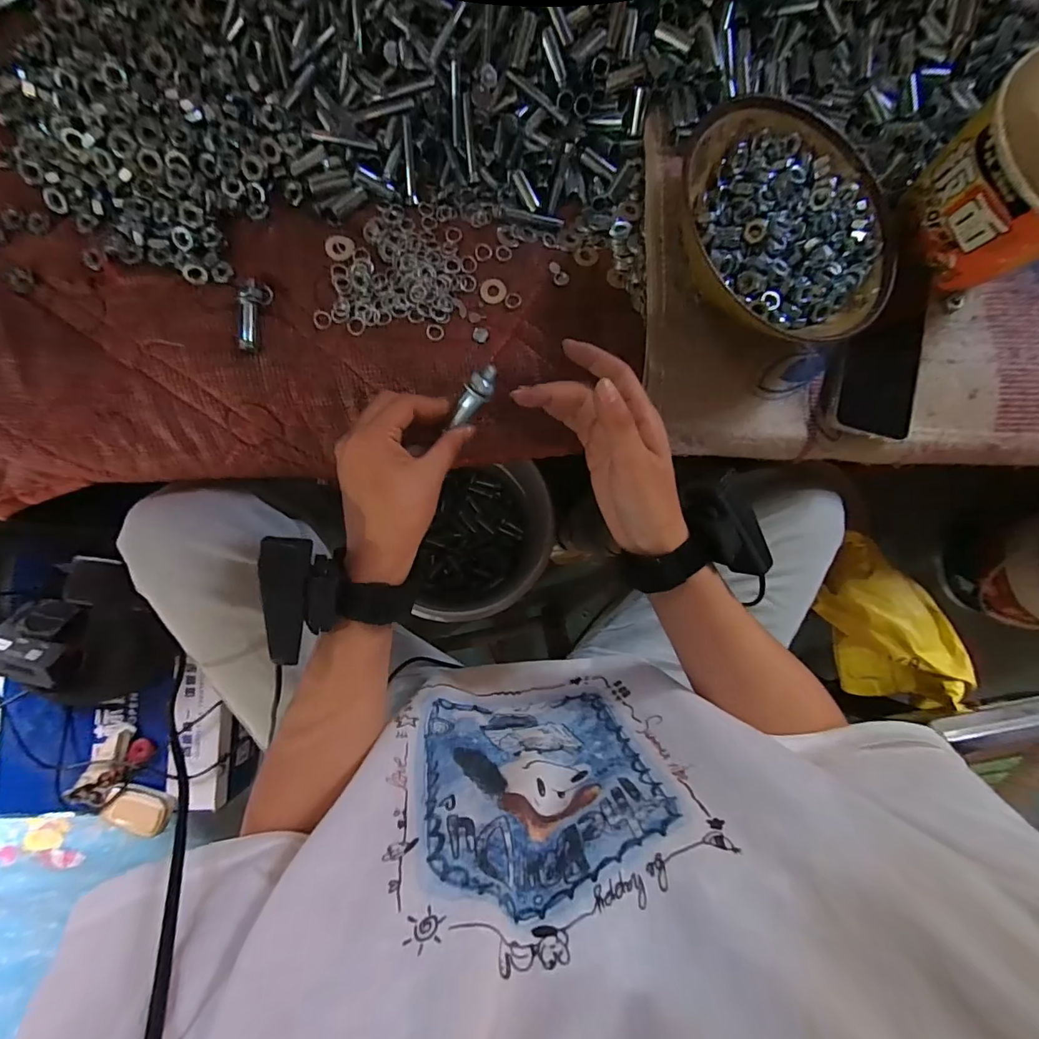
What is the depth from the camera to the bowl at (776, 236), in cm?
39.3
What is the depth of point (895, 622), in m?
0.600
